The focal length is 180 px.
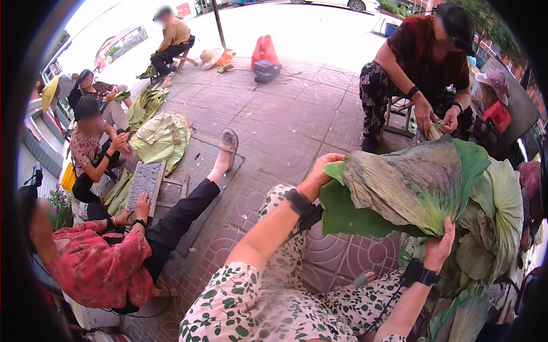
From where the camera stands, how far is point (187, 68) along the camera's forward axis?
1.703 meters

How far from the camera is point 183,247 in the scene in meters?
0.741

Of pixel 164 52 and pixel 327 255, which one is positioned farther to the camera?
pixel 164 52

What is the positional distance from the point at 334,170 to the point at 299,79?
4.402 feet

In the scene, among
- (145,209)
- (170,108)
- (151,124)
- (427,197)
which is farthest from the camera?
(170,108)

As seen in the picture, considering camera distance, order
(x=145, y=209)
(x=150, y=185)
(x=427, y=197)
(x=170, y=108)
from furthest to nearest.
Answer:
1. (x=170, y=108)
2. (x=150, y=185)
3. (x=145, y=209)
4. (x=427, y=197)

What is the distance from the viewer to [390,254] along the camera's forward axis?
69.4cm

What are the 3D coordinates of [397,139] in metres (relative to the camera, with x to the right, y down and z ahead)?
(0.765, -0.272, 1.028)

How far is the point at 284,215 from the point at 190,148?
0.996 meters

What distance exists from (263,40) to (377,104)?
1236 mm

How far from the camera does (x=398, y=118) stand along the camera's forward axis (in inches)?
44.70

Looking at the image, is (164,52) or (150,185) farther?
(164,52)

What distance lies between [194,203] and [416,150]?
2.874ft

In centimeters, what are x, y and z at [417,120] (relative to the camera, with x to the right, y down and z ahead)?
(55.5, -25.1, 56.4)

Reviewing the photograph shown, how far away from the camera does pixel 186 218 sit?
24.76 inches

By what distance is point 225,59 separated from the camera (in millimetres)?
1598

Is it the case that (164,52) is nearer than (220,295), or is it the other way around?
(220,295)

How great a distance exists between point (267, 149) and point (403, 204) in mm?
797

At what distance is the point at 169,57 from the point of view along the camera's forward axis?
1.439m

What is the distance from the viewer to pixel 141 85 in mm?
1925

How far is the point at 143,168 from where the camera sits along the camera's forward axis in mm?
700

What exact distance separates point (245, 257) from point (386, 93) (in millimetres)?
853

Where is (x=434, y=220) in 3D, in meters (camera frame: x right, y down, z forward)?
(0.331, 0.093, 0.285)
